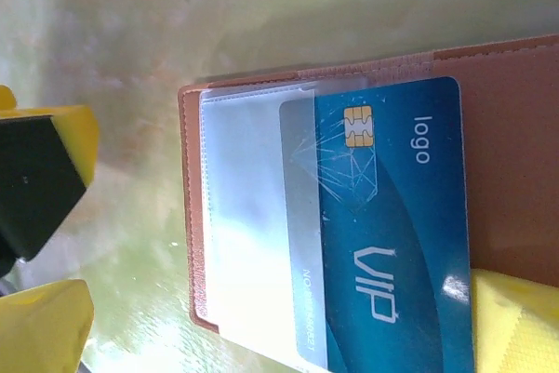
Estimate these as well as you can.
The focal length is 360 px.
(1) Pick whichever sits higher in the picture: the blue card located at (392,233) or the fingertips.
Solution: The blue card located at (392,233)
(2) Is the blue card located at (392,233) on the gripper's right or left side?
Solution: Right
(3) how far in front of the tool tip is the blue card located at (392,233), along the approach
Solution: 0.7 cm
